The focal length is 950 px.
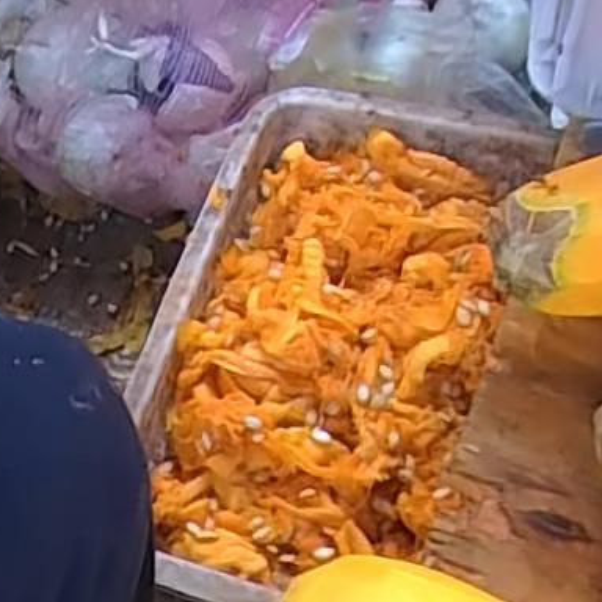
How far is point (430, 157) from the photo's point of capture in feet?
2.236

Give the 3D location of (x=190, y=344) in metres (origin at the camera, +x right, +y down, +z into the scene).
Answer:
(-0.071, 0.028, 0.606)

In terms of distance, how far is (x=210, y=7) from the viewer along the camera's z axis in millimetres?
852

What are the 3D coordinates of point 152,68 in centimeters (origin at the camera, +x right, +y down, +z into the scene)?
(-13.2, -20.8, 84.0)

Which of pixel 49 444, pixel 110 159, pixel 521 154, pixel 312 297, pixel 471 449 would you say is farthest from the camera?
pixel 110 159

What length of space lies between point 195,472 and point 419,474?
5.41 inches

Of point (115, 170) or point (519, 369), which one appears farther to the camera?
point (115, 170)

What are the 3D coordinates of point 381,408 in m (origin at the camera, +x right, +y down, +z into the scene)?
(0.047, 0.063, 0.562)

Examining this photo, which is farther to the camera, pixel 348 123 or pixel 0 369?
pixel 348 123

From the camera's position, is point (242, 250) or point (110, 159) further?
point (110, 159)

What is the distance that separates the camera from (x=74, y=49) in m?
0.857

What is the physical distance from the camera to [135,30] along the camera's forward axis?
852 mm

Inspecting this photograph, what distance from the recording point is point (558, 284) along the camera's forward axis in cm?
43.4

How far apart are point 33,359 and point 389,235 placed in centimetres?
34.7

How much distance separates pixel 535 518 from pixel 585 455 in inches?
1.48

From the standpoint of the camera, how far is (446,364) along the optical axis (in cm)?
56.4

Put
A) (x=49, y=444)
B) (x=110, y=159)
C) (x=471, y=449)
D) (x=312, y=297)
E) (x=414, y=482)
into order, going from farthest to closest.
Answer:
(x=110, y=159)
(x=312, y=297)
(x=414, y=482)
(x=471, y=449)
(x=49, y=444)

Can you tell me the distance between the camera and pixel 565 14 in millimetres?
541

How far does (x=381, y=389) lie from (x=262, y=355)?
77mm

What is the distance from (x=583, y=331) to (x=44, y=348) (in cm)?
27.2

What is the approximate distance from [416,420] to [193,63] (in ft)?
1.424

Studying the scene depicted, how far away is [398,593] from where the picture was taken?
35.3cm

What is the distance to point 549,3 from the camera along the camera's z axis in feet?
1.830
